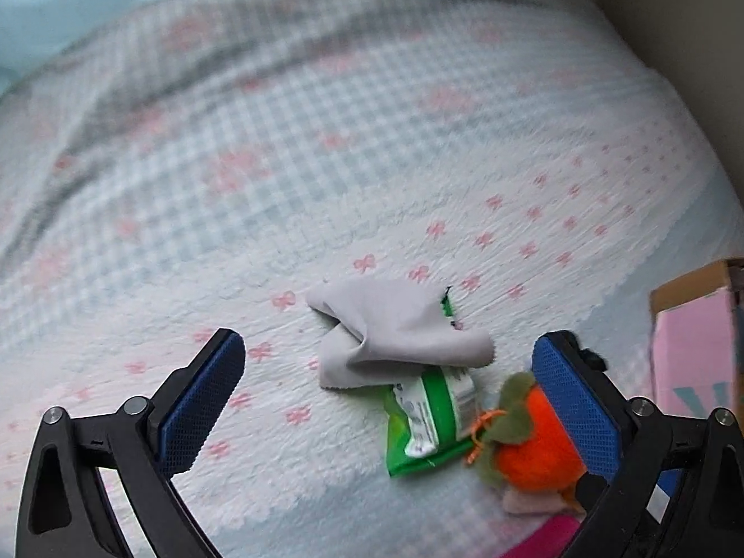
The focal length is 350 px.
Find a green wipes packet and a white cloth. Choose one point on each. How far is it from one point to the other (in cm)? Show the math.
Green wipes packet: at (432, 412), depth ≈ 16.9 cm
White cloth: at (394, 328), depth ≈ 17.1 cm
Gap in the image plane ≈ 5.2 cm
Depth gap = 17.1 - 16.9 = 0.2 cm
Total distance = sqrt(gap in the image plane^2 + depth gap^2) = sqrt(5.2^2 + 0.2^2) = 5.2 cm
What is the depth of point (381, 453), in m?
0.187
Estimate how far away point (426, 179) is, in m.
0.268
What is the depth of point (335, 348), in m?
0.185
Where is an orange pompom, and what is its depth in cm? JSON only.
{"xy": [544, 462], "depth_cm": 14.7}
